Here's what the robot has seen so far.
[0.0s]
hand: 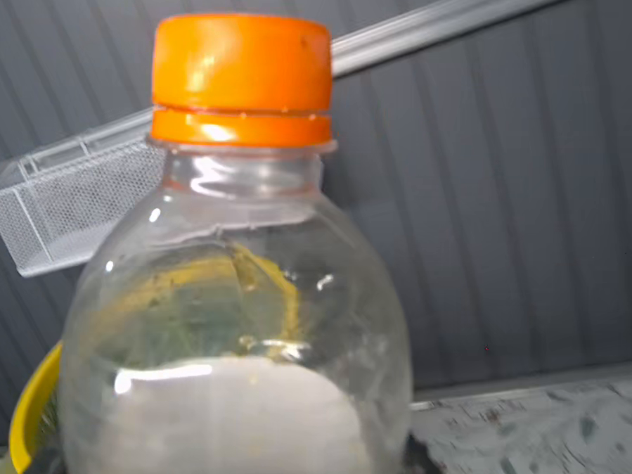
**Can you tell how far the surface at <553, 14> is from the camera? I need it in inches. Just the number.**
19.8

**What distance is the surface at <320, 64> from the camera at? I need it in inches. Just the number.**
3.0

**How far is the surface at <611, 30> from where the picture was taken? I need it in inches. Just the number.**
20.1

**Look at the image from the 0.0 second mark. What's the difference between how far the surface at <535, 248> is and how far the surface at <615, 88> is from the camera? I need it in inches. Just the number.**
3.7

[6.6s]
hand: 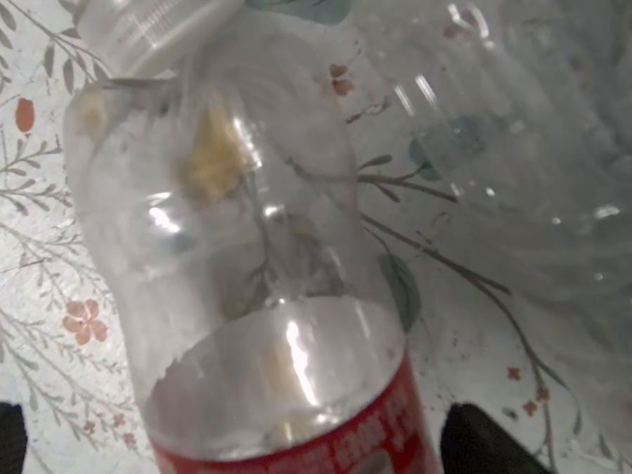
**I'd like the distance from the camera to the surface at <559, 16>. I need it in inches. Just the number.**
3.1

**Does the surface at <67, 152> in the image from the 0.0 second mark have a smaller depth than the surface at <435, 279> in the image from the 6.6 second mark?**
Nope.

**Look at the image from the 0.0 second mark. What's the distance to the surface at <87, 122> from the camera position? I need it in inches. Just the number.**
22.9

